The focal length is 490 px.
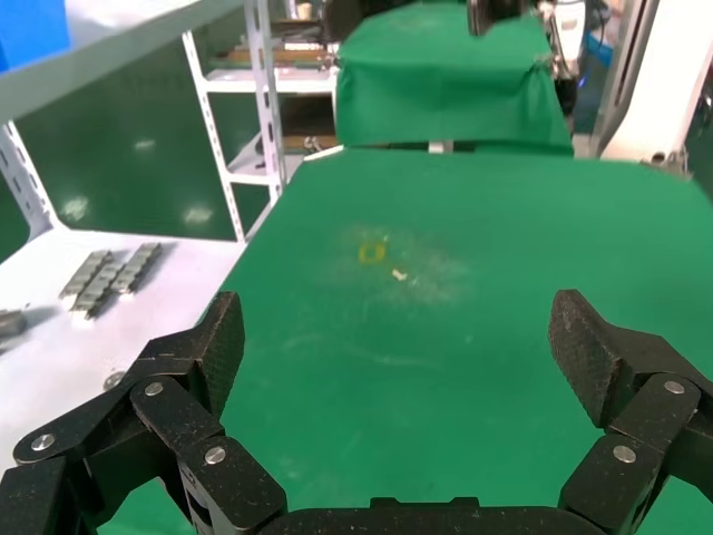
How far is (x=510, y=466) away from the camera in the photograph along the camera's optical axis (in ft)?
1.224

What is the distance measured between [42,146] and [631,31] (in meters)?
3.100

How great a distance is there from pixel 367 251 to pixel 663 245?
0.370m

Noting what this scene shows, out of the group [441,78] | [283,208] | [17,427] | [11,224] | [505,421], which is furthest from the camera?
[11,224]

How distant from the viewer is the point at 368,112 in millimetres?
1432

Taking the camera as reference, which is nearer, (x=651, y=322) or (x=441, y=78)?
(x=651, y=322)

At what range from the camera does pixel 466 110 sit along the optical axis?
140.1 centimetres

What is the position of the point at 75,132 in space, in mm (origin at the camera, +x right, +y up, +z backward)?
(-1772, 853, -3059)

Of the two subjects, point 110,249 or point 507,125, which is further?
point 507,125

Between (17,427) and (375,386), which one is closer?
(375,386)

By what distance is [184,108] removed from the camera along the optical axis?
333.3 cm

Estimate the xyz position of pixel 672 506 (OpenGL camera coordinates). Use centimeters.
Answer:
(22.8, -17.3, -34.3)

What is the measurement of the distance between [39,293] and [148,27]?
0.532 m

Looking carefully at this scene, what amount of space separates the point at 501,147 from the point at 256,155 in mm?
919

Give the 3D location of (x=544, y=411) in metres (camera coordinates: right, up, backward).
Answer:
(0.163, -0.125, -0.416)

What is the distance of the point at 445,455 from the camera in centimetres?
38.2

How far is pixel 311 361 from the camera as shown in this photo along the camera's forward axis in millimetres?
470

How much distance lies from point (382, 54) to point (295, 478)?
49.50 inches

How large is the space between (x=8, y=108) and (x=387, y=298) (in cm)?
37.3

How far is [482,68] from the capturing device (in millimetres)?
1321

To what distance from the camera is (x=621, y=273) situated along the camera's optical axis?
0.559 metres

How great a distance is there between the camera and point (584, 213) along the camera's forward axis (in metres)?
0.662

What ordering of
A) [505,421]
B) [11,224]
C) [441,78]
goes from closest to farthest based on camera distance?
[505,421] → [441,78] → [11,224]
